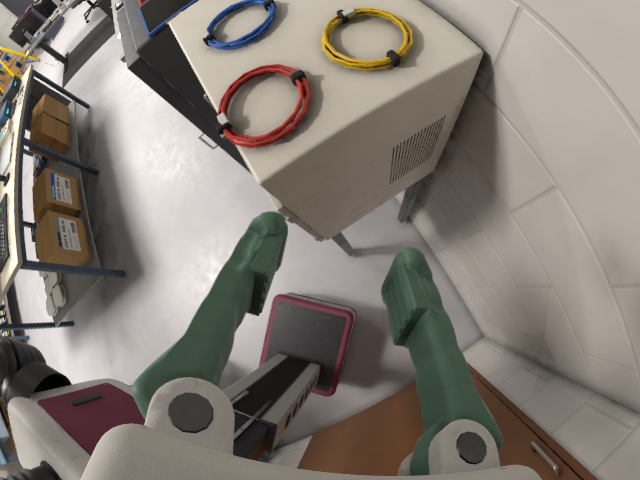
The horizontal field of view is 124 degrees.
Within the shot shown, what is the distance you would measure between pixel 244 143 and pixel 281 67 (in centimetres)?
12.5

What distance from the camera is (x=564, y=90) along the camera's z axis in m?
0.244

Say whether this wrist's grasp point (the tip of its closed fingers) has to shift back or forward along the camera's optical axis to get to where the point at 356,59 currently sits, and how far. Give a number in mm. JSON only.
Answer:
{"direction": "forward", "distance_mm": 201}

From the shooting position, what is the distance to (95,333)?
1.827 metres

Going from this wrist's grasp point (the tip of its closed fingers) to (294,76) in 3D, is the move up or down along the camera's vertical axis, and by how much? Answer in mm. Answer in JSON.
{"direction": "up", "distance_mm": 222}

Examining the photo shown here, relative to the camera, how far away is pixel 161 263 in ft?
5.789

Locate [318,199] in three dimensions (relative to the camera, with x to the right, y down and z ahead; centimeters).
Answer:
(-0.3, -7.0, 50.7)

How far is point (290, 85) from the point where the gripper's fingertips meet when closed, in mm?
322

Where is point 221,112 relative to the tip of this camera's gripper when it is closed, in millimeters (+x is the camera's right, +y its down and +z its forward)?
(-142, -182, 226)

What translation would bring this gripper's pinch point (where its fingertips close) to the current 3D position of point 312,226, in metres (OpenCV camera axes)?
(-0.024, -0.038, 0.495)

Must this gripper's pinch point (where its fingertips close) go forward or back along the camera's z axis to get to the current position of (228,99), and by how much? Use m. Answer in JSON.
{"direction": "forward", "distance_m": 0.237}

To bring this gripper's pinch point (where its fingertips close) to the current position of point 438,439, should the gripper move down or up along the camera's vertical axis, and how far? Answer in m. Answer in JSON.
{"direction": "down", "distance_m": 0.039}

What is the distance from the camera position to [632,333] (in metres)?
0.280

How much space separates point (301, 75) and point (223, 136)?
0.131 meters

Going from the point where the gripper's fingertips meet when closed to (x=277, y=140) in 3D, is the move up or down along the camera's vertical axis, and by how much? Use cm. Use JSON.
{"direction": "up", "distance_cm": 13.3}

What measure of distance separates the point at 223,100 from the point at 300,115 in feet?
0.405

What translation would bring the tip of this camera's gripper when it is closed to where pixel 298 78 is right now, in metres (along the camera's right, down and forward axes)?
(-0.036, -0.220, 0.211)

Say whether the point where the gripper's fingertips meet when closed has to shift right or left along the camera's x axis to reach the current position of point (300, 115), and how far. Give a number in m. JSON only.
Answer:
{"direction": "left", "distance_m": 0.032}

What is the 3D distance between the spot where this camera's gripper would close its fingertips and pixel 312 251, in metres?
1.447

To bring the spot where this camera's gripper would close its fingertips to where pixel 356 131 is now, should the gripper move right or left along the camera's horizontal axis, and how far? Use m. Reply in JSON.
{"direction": "right", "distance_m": 0.039}
